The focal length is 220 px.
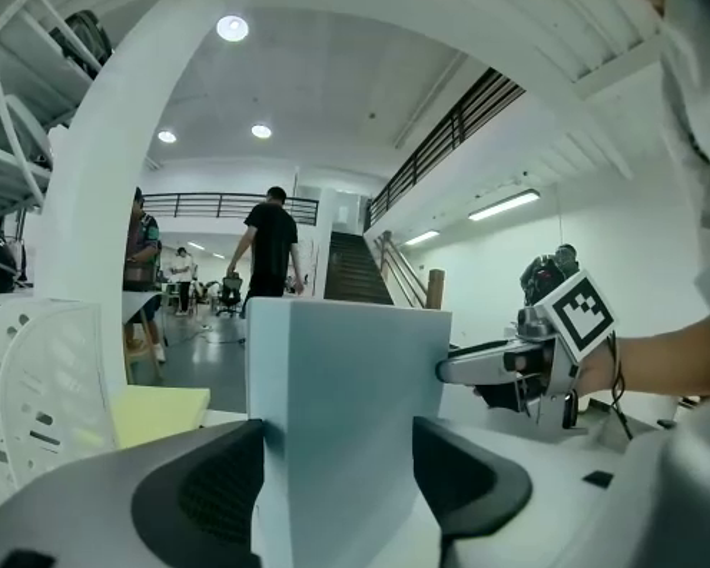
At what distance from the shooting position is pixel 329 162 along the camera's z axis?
636.0cm

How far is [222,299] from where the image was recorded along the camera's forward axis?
4822 millimetres

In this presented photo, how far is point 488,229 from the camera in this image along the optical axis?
353.9 centimetres

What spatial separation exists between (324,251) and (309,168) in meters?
5.170

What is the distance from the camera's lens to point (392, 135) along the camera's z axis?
5971 millimetres

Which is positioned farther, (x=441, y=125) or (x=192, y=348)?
(x=441, y=125)

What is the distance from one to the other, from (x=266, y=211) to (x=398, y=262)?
115.21 inches

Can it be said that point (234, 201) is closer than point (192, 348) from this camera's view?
No

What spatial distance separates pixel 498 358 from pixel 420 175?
4.233m

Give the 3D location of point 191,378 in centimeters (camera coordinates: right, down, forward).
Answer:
(-142.3, 79.2, 145.9)

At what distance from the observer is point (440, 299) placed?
108.43 inches

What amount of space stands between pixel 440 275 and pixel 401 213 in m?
1.993

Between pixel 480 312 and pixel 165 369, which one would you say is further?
pixel 480 312

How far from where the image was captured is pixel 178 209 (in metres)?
5.391

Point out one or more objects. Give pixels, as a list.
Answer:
- folder (347, 431)

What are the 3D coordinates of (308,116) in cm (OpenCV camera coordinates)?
(-117.3, -462.6, 517.4)

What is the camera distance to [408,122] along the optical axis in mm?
5468

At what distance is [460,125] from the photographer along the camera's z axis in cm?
259.8
